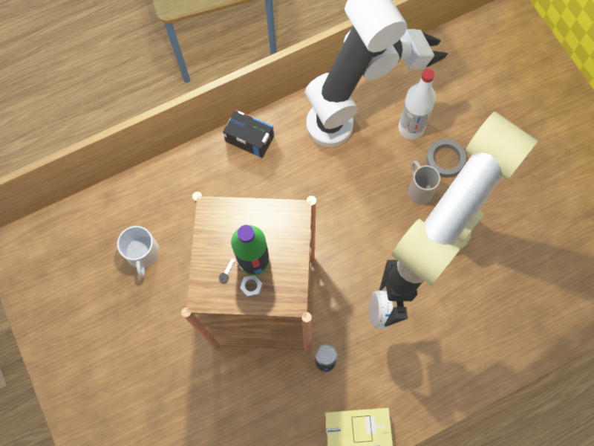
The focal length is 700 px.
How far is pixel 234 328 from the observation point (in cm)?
167.6

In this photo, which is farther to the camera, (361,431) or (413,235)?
(361,431)

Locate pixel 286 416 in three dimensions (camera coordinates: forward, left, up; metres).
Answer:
(1.772, 0.025, -0.489)

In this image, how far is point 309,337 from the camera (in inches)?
61.95

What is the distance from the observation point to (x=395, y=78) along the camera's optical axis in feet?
6.761

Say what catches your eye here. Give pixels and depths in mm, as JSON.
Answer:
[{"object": "bottle", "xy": [250, 249], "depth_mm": 1268}, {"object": "can", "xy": [379, 309], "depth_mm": 1572}, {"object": "mug", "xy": [138, 247], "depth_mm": 1911}]

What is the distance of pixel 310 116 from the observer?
6.527 feet

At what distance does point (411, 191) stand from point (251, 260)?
0.735 meters

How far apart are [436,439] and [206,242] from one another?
57.17 inches

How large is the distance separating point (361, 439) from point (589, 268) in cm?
76.4

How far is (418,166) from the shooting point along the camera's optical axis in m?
1.868

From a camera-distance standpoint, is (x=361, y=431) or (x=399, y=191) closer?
(x=361, y=431)

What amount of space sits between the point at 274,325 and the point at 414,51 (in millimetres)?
811

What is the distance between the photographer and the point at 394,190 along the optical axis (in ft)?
6.407

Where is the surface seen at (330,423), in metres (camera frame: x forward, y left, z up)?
(1.706, -0.082, -0.487)

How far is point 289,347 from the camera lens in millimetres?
1810

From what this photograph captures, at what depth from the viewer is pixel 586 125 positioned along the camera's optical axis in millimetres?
2003

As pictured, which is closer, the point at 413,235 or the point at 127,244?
the point at 413,235
